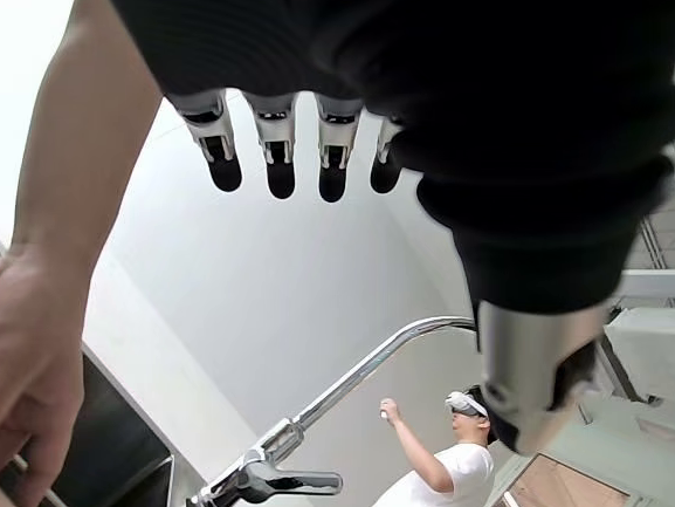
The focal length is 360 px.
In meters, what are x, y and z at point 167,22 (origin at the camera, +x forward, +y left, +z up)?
(0.071, 0.031, 0.042)

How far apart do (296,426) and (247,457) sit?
0.072 meters

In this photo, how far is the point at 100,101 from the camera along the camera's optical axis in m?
0.207

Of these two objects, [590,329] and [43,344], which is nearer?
[590,329]

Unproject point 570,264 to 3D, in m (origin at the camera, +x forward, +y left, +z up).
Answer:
(0.070, -0.044, -0.002)

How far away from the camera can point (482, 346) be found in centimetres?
9.3

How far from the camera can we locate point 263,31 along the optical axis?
68 mm

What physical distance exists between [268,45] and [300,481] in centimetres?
41.0

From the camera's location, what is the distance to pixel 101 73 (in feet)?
0.670

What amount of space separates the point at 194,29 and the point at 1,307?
0.191 meters

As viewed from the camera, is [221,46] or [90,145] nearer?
[221,46]

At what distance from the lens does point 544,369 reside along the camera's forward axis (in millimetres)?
90

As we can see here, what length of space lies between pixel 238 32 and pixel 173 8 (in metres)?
0.013

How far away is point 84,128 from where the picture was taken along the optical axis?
0.206m

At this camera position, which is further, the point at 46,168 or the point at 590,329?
the point at 46,168

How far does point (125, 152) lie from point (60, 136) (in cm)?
3.2

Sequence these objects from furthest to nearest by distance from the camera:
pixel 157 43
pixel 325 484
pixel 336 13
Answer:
pixel 325 484 > pixel 157 43 > pixel 336 13

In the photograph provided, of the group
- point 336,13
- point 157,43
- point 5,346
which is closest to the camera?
point 336,13

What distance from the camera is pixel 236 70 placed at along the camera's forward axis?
0.252 ft

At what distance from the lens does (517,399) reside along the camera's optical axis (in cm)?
10.5

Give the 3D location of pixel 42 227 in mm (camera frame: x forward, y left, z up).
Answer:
(199, 157, 13)

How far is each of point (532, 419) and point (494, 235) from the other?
90 mm

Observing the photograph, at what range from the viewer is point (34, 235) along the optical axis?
0.648 feet
